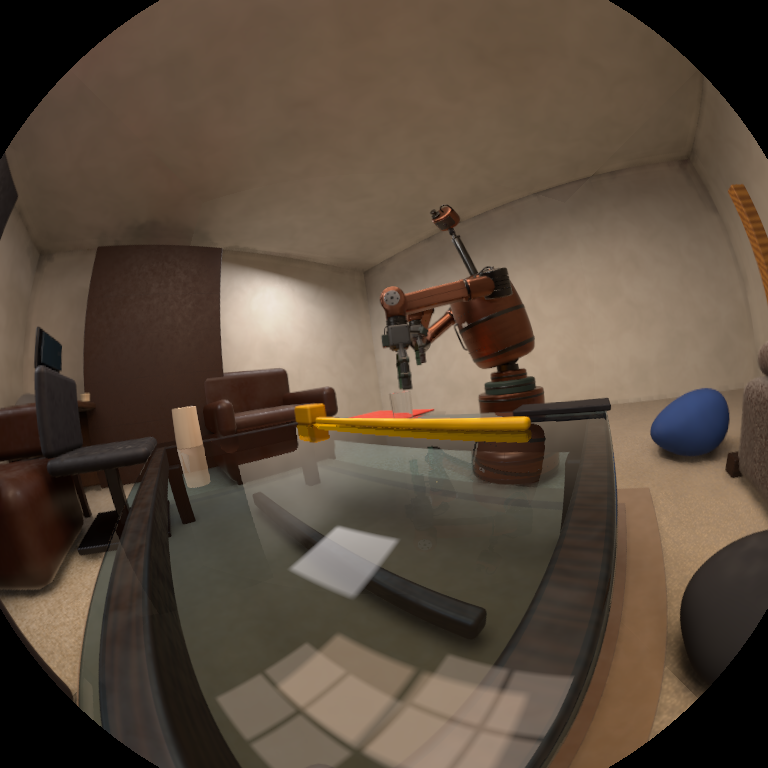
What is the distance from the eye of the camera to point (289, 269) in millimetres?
3809

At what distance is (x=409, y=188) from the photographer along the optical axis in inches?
100.66

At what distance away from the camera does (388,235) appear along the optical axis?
3.66 meters

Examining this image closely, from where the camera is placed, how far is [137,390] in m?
1.72

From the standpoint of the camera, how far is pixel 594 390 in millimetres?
2451

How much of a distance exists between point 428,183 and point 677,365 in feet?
11.59

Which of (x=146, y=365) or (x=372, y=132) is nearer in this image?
(x=372, y=132)

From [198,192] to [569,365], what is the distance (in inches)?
179.64

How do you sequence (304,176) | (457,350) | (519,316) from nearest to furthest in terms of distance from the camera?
1. (519,316)
2. (304,176)
3. (457,350)

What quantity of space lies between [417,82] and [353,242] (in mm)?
2749

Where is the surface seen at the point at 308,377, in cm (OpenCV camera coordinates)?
(-113.7, -9.8, 392.8)

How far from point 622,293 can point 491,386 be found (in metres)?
2.48

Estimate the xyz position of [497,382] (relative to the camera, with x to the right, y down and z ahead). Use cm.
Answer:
(58.3, -0.8, 129.4)

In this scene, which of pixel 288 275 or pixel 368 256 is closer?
pixel 288 275

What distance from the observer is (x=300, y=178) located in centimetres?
211.2

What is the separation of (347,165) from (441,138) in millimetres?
972

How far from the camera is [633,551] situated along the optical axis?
1.387ft

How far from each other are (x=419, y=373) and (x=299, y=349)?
1914mm

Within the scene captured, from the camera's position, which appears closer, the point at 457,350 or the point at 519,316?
the point at 519,316

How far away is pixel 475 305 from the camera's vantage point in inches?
47.96

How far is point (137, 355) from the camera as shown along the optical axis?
1.73 m

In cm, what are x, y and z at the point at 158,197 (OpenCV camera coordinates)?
(-232.3, -192.2, 156.7)

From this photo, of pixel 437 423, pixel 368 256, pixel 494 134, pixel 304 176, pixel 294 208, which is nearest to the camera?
pixel 437 423
